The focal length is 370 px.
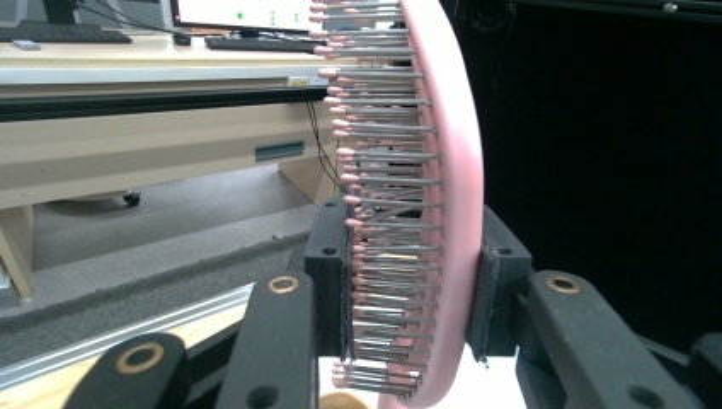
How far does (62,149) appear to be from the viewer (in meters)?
1.082

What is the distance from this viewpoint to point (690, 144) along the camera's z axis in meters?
0.869

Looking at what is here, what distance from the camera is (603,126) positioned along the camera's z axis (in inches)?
40.49

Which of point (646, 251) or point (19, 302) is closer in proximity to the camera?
point (646, 251)

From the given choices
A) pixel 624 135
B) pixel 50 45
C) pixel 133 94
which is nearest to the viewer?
pixel 133 94

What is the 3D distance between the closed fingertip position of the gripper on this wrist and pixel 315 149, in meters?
1.532

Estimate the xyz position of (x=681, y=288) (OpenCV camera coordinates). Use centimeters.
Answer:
(83.7, 22.1, 95.0)

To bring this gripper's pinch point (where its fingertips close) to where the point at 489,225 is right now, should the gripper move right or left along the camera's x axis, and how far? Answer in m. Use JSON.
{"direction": "right", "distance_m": 0.021}

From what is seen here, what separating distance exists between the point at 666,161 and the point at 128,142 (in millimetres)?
1537

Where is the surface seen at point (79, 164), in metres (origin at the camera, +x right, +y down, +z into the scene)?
(-0.865, -0.121, 1.126)

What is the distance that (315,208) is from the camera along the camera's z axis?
186.9cm

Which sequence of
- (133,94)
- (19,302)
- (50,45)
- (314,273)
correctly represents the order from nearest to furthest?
(314,273)
(133,94)
(50,45)
(19,302)

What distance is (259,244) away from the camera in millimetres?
1575

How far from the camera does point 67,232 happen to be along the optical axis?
1.493 metres

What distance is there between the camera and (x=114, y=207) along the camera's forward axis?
1.677 metres

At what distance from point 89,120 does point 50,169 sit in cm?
18.7

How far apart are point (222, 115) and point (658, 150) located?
1.315m

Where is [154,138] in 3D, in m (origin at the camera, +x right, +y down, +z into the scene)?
(-0.683, -0.216, 1.217)

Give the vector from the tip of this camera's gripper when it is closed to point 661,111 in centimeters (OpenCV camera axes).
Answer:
(73.3, -23.4, 78.8)

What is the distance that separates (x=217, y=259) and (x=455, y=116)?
1.531 m

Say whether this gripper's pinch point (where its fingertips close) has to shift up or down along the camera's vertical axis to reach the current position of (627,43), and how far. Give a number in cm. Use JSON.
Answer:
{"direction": "up", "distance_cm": 41.5}

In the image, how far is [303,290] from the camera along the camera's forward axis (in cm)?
7.0

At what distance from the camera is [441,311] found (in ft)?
0.270

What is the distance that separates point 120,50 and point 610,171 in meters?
1.514

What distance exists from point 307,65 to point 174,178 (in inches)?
24.91

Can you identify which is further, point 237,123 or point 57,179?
point 237,123

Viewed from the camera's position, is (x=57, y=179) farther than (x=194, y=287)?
No
